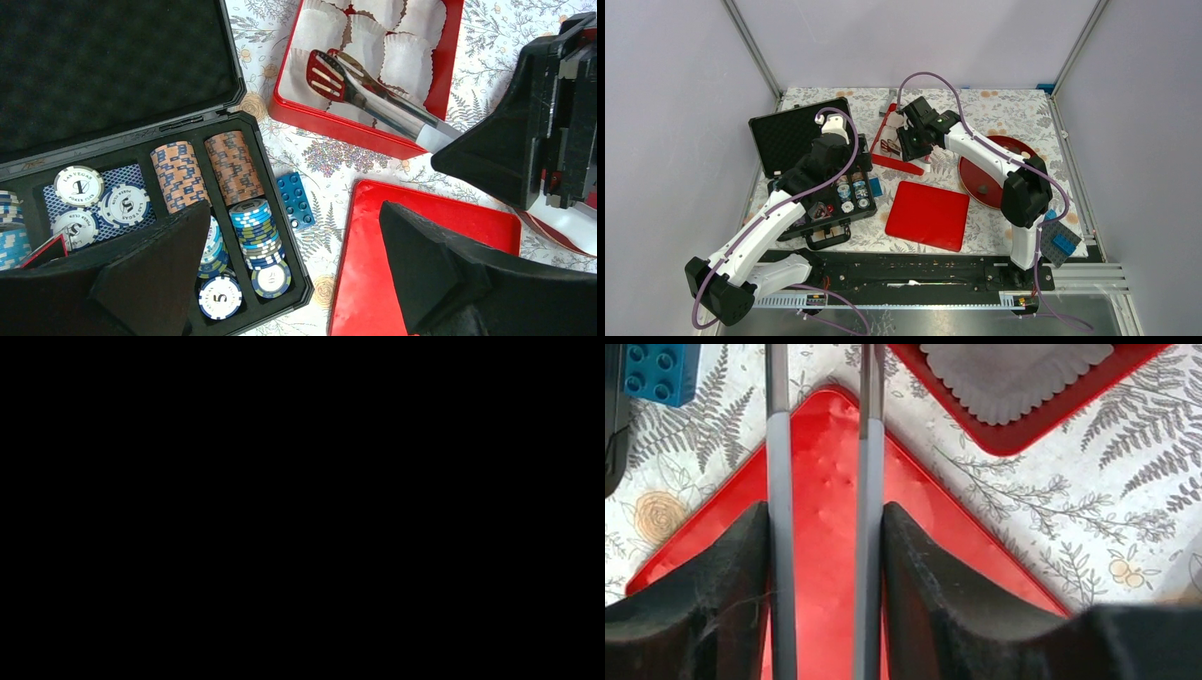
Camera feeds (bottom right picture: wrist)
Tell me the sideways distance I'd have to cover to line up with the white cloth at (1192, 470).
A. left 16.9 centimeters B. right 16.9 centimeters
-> B
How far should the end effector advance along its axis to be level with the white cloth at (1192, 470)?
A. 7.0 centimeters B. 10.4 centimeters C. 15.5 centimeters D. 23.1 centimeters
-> A
